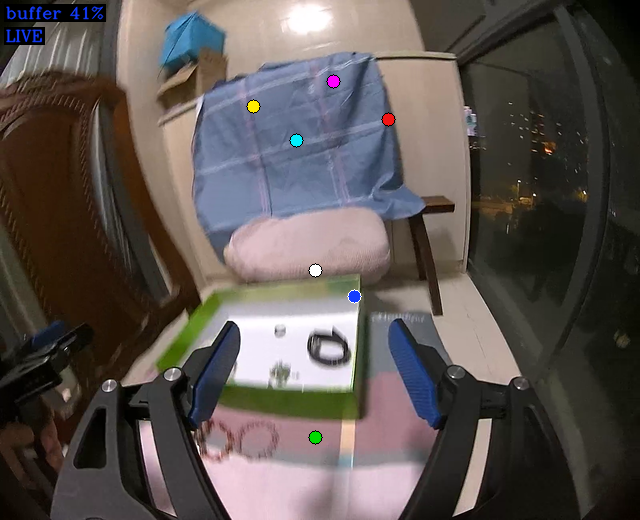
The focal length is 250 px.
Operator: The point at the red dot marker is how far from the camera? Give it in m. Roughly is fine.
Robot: 0.87
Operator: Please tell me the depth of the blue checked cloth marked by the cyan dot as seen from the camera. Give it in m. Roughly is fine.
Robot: 0.97
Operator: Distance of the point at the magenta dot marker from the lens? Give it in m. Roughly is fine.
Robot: 0.83
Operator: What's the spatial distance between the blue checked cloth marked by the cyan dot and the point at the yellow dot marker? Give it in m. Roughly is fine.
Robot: 0.27
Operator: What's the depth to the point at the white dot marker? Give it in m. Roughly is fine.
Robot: 0.45
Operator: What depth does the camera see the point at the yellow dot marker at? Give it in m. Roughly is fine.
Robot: 0.93
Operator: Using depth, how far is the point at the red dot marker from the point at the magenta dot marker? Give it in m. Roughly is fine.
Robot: 0.28
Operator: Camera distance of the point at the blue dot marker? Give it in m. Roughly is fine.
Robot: 0.39
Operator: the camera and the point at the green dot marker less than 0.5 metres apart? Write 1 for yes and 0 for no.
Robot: 1
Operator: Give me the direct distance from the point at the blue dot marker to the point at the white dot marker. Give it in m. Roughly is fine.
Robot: 0.10
